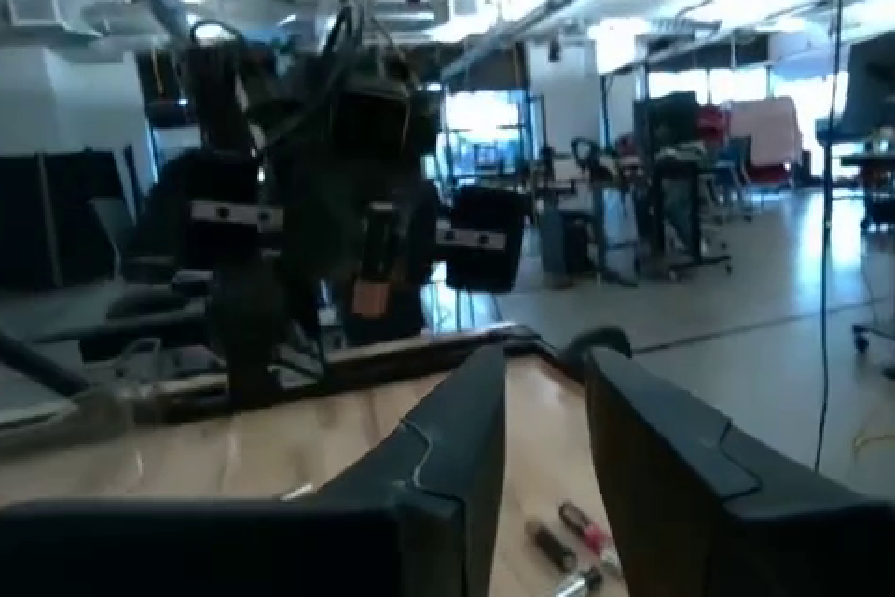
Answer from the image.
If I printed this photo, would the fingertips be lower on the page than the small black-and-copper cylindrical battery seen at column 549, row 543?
No.
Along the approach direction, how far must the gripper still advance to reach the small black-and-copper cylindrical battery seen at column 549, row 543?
Looks like 21.8 cm.
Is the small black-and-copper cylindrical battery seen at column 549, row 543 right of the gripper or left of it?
right
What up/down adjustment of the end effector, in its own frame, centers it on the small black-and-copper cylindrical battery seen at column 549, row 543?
It's 26.2 cm down.
